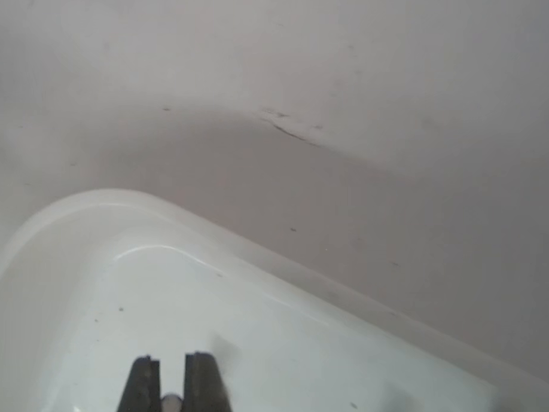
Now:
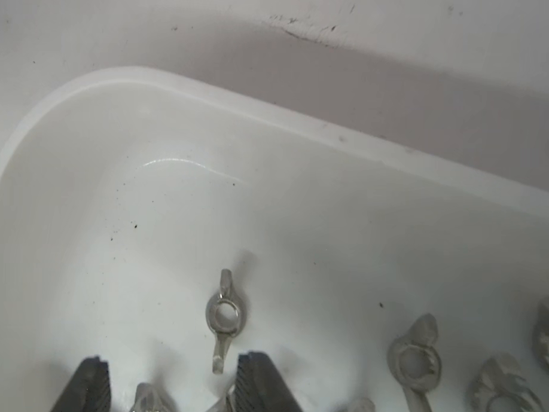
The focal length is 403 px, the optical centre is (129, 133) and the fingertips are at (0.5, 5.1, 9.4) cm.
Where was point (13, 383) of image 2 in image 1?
out of view
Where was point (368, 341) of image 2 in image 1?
out of view
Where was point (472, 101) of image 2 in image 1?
[441, 213]
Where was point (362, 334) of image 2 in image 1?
out of view
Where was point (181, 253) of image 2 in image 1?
[162, 336]
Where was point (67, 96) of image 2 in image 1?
[59, 216]
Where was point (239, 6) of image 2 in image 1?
[229, 96]
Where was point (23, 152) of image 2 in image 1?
[14, 266]
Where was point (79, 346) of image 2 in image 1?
out of view
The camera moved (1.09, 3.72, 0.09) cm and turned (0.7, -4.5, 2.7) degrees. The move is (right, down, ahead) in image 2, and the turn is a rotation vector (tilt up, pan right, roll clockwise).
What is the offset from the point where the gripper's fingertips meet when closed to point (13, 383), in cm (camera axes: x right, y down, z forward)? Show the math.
In image 1: out of view, so can't triangulate
Estimated depth: about 17.6 cm
Right of the camera: about -5.1 cm
Down from the camera: about 10.2 cm
Offset = (right, down, depth) - fingertips = (-5.1, 10.2, 17.6) - (0.5, 5.1, 9.4) = (-5.6, 5.1, 8.2) cm
Between the fingers? no
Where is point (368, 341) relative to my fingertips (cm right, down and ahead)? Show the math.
In image 1: out of view, so can't triangulate
Estimated depth: about 14.0 cm
Right of the camera: about 8.3 cm
Down from the camera: about 6.7 cm
Offset = (right, down, depth) - fingertips = (8.3, 6.7, 14.0) - (0.5, 5.1, 9.4) = (7.8, 1.6, 4.6) cm
Between the fingers? no
